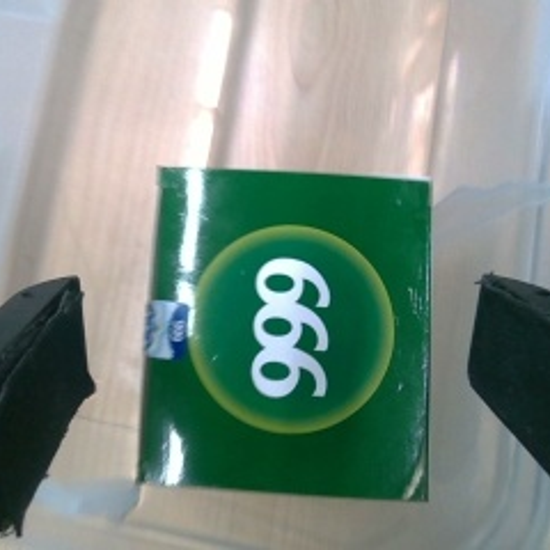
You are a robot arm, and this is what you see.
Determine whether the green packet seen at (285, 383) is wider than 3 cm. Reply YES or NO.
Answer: YES
